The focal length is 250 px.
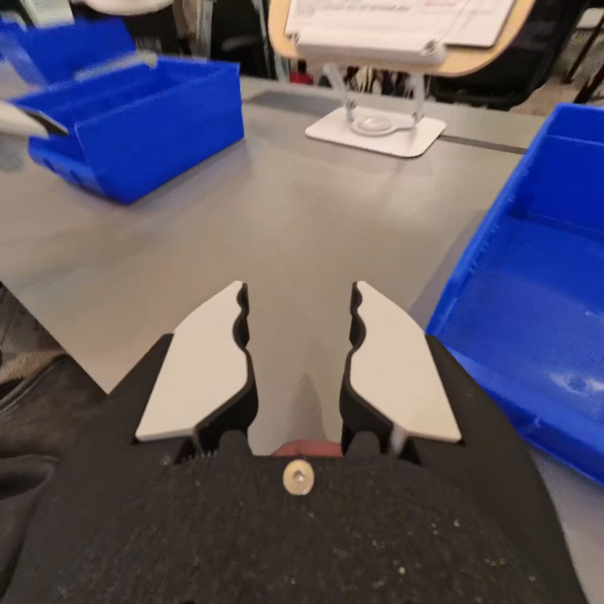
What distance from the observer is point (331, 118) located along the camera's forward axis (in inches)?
20.47

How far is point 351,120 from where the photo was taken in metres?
0.505

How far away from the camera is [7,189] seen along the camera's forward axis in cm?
42.0

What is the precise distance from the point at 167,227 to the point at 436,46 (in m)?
0.382

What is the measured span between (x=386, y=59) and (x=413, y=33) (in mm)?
35

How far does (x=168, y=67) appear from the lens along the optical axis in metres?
0.482

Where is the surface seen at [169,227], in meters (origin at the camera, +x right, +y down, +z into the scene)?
(-0.173, -0.097, 0.332)

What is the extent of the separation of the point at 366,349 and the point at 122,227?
38.1cm

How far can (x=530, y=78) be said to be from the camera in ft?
3.937

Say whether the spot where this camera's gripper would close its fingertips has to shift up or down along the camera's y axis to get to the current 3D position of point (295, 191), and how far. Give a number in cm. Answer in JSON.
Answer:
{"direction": "up", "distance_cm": 15.1}

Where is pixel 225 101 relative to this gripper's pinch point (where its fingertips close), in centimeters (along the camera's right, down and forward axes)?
(-12.6, -32.3, 27.7)

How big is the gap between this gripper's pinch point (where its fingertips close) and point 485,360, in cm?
16.5

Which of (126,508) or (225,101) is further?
(225,101)

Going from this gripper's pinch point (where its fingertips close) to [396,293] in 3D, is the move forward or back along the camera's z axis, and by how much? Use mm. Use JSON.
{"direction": "forward", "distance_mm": 103}

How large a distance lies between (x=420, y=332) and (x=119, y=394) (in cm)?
9.7

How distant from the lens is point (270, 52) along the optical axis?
3.584 ft

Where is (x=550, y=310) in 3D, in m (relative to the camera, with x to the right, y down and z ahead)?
(0.217, 0.007, 0.222)

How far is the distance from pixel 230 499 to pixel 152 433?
0.027 metres

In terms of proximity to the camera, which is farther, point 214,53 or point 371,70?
point 371,70

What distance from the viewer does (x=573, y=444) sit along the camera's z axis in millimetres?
126

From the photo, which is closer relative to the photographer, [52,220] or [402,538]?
[402,538]

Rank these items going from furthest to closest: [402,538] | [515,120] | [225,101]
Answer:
[515,120] → [225,101] → [402,538]

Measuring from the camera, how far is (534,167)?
277 millimetres

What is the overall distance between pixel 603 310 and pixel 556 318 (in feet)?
0.143

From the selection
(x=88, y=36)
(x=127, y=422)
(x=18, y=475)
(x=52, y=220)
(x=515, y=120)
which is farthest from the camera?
(x=88, y=36)

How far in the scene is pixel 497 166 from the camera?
1.236 feet

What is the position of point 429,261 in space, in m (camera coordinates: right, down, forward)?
(0.136, -0.043, 0.269)
